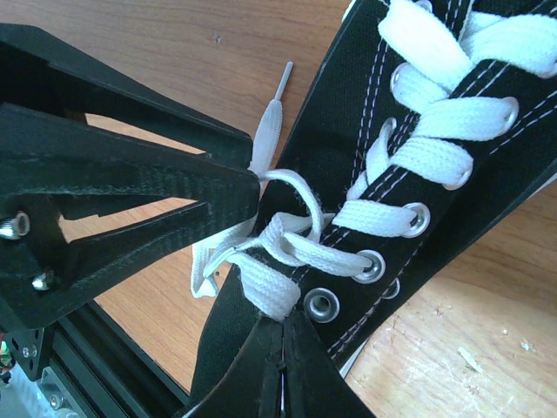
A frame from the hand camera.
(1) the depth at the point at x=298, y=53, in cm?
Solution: 15.9 centimetres.
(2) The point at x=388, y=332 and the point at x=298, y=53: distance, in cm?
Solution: 13.1 centimetres.
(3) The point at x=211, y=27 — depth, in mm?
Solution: 187 millimetres.
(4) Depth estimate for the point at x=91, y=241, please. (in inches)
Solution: 4.3 inches.
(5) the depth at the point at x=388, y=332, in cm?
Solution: 14.3 centimetres.
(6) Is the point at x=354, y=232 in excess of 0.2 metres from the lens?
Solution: Nope.
